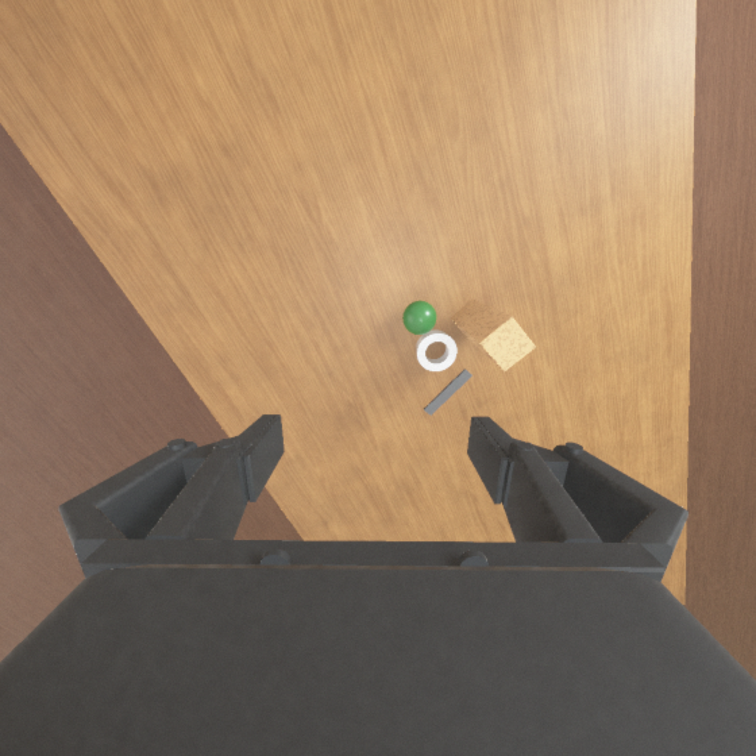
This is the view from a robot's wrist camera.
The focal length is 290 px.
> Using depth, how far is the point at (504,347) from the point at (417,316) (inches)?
4.3
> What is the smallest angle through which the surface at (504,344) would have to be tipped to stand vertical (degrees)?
90
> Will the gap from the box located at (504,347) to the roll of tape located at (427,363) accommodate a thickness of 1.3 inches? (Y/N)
N
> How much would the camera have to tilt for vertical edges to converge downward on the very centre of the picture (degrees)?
23
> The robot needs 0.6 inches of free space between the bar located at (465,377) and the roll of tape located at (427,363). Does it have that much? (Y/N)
Y
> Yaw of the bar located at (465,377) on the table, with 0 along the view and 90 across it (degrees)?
40
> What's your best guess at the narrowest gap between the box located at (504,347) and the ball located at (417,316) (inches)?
0.9
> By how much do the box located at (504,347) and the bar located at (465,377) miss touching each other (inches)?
1.7
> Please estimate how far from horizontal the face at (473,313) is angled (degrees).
90
